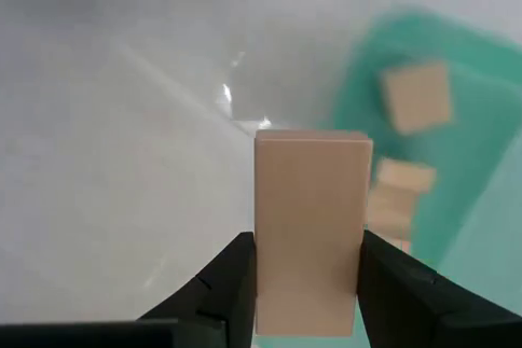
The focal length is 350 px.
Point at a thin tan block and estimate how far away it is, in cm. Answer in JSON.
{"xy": [311, 162], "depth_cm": 9.2}
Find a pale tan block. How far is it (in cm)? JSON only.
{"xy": [404, 176], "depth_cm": 19.2}
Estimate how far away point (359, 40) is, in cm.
19.6
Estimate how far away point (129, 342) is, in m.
0.03
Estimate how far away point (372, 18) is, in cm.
19.2
